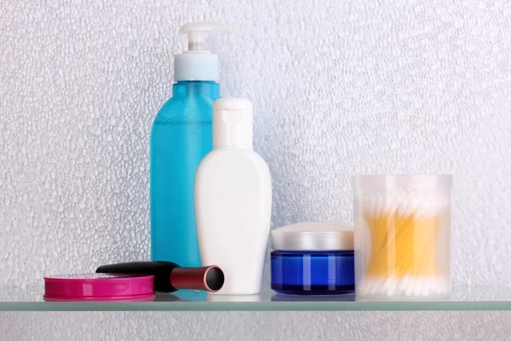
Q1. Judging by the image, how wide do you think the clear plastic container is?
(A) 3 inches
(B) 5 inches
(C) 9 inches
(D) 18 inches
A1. (A)

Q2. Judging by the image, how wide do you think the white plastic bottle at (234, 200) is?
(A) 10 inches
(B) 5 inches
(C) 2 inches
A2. (C)

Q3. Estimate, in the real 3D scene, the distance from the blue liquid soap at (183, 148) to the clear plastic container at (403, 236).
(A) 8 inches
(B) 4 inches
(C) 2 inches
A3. (A)

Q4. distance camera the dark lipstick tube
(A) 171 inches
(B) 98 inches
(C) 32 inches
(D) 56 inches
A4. (C)

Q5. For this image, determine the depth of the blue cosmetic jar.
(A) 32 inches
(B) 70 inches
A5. (A)

